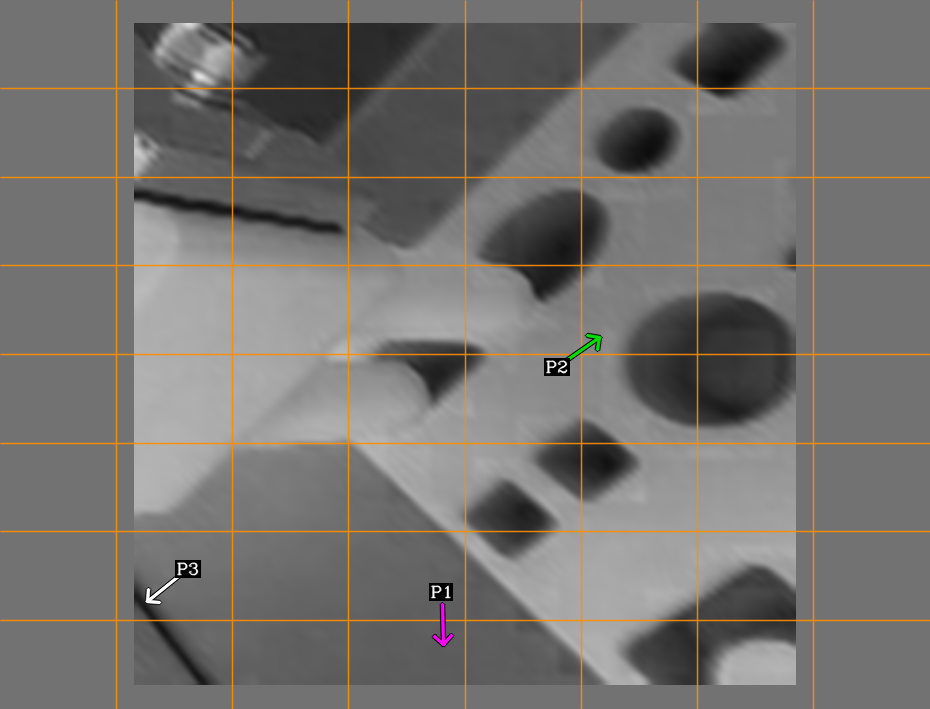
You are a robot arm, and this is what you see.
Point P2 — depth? 14.1 inches
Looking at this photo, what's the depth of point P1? 17.6 inches
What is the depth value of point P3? 21.2 inches
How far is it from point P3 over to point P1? 6.9 inches
